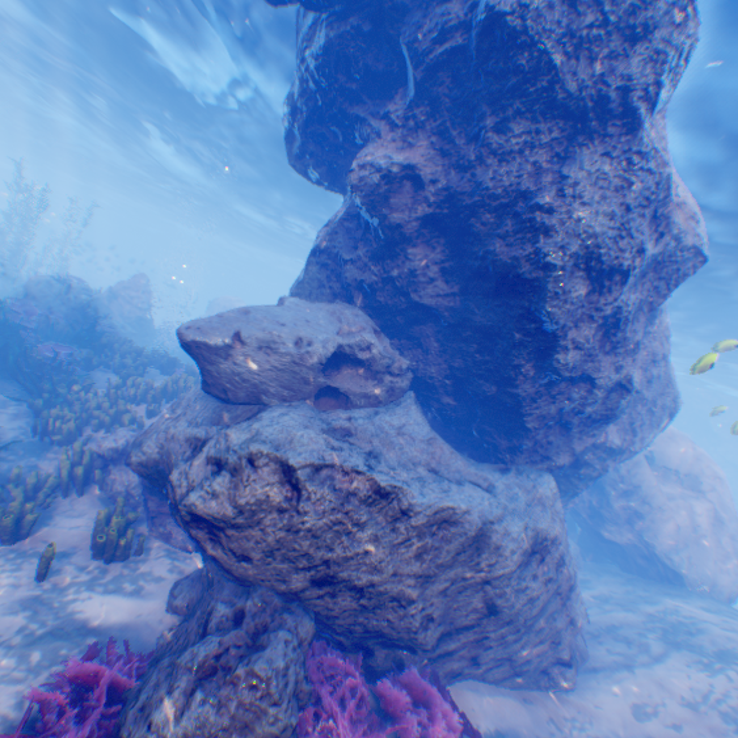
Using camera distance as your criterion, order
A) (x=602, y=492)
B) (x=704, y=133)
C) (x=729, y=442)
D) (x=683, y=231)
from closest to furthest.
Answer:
1. (x=683, y=231)
2. (x=704, y=133)
3. (x=602, y=492)
4. (x=729, y=442)

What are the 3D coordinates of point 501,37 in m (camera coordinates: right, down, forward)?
(1.80, -4.53, 5.75)

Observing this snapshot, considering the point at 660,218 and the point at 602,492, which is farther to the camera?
the point at 602,492

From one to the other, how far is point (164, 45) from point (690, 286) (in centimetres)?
2338

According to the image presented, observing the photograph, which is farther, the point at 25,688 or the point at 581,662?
the point at 581,662

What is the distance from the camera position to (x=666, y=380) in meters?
11.1

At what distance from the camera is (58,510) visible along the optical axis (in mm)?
7579

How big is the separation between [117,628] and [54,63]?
2597 centimetres

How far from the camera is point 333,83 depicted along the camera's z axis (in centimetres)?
762

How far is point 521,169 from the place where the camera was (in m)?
6.34

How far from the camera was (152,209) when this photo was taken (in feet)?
164

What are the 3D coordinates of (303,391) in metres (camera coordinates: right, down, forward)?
(-1.17, 0.39, 7.39)

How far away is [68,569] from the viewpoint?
632 centimetres

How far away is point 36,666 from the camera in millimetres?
4775

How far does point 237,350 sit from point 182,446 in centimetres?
179

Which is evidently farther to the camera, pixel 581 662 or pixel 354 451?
pixel 581 662

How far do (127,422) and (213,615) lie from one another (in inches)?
254

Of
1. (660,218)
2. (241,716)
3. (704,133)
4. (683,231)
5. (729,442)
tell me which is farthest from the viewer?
(729,442)

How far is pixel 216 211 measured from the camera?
38.7 m

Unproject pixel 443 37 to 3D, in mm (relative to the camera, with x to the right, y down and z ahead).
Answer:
(1121, -5026, 6359)

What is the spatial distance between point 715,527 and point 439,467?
43.3ft

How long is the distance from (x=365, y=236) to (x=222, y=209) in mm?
33704

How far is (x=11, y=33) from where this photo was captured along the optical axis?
18.3 m
